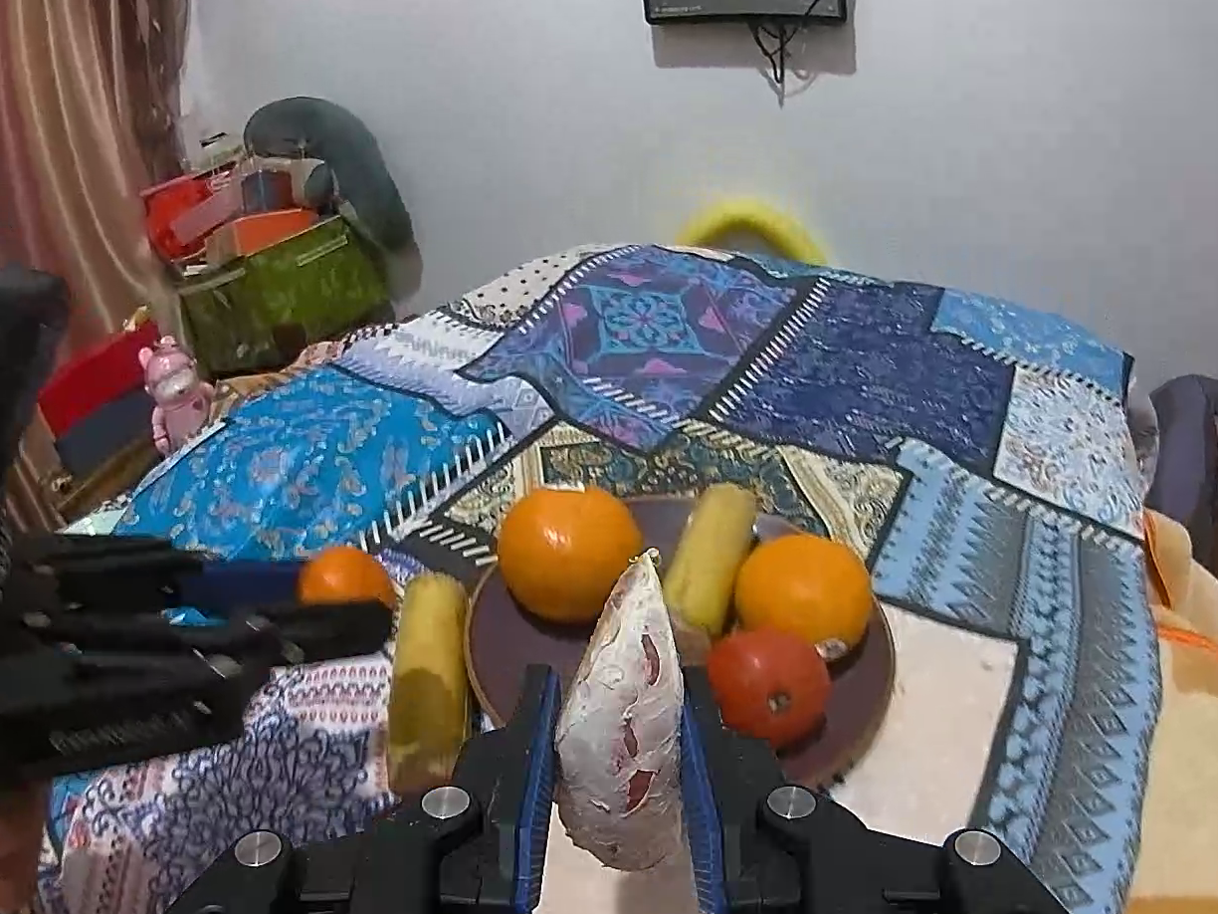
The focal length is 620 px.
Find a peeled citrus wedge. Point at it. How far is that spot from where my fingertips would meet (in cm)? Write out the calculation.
Where the fingertips would meet: at (613, 707), depth ≈ 12.9 cm
Peeled citrus wedge: at (625, 725), depth ≈ 10.4 cm
Ahead = object depth − fingertip depth = 10.4 − 12.9 = -2.5 cm
Right of the fingertips ≈ 0.2 cm
Down from the fingertips ≈ -0.4 cm
Distance = √(ahead² + right² + down²) = √((-2.5)² + 0.2² + (-0.4)²) = 2.5 cm
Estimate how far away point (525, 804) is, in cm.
8.0
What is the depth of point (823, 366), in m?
0.46
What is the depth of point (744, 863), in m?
0.07
